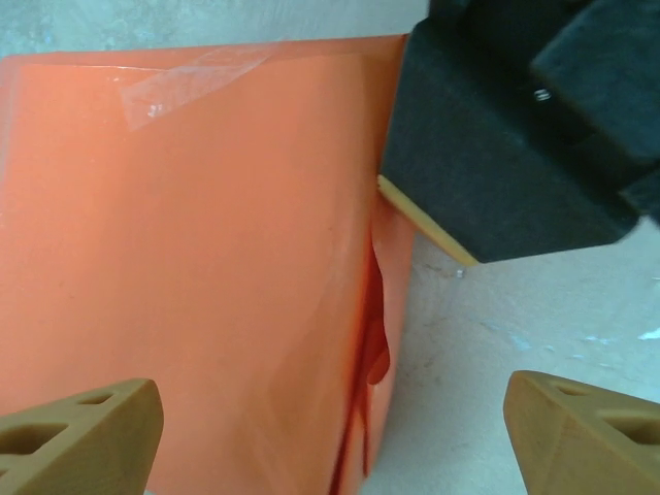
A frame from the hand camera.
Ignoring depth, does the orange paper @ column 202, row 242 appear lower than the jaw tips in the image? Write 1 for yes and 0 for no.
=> 0
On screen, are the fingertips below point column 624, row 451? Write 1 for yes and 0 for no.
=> 0
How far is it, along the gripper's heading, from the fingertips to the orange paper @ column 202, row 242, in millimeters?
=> 42
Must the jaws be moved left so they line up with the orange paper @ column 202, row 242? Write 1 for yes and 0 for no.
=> 1
